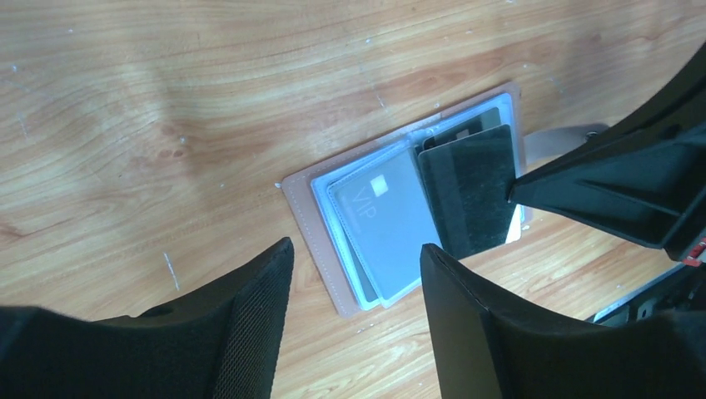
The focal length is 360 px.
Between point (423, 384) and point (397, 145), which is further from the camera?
point (423, 384)

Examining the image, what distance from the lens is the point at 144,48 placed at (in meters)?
0.153

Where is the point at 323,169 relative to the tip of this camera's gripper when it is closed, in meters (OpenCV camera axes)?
(-0.019, -0.037, 0.050)

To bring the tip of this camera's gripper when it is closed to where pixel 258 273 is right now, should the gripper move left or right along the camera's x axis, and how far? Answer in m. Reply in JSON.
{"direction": "left", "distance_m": 0.029}

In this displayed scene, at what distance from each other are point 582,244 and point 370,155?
0.227 m

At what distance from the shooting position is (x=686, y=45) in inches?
11.11

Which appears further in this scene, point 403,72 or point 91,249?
point 403,72

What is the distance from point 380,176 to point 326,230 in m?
0.045

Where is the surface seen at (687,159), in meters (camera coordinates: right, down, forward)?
(0.159, -0.021, 0.173)

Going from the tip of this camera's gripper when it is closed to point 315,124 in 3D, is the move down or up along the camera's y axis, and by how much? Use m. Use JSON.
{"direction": "up", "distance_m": 0.060}

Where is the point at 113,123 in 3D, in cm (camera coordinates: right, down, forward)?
(-10.8, -3.5, 15.7)

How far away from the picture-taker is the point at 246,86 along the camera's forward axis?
172 millimetres

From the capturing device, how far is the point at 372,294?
0.239 metres

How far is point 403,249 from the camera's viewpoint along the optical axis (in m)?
0.235

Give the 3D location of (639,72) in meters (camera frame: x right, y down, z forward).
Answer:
(0.215, -0.100, 0.272)

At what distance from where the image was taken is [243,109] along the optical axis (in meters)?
0.175

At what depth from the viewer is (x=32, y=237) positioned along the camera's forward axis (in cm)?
15.8

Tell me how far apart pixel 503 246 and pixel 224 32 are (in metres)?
0.234

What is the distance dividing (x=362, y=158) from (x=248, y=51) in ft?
0.262

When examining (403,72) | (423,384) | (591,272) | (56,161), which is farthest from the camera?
(591,272)

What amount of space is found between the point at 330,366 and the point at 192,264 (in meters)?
0.120

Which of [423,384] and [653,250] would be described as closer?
[423,384]

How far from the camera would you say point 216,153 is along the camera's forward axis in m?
0.177

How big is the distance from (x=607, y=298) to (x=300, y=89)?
1.189ft

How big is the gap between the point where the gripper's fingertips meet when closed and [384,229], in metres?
0.077

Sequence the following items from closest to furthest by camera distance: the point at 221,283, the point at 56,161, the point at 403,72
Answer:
the point at 221,283
the point at 56,161
the point at 403,72

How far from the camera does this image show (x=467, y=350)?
0.276 ft
